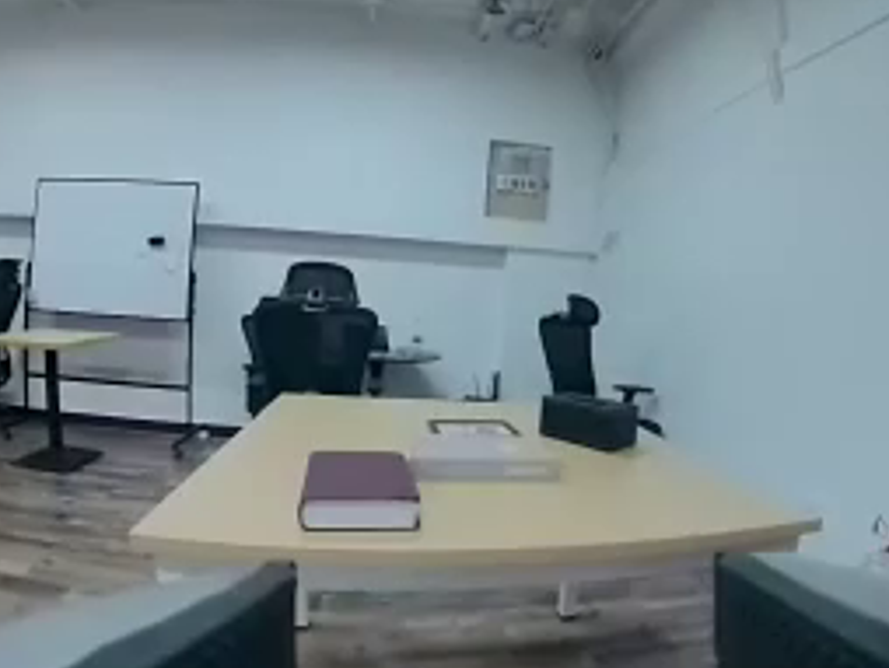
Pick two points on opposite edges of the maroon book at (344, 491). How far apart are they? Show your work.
Real size: about 15.3 cm
Edges: (302, 491), (418, 491)
Apparent size = 418 - 302 = 116 px
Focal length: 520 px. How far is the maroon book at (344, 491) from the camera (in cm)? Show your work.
Depth = focal length * real size / apparent size = 520 * 15.3 / 116 = 68.6 cm
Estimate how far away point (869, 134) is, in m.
1.579
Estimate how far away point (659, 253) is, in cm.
295.0
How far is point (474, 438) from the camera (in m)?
1.032
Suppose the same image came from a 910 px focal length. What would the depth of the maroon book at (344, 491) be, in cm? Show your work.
Depth = focal length * real size / apparent size = 910 * 15.3 / 116 = 120.0 cm
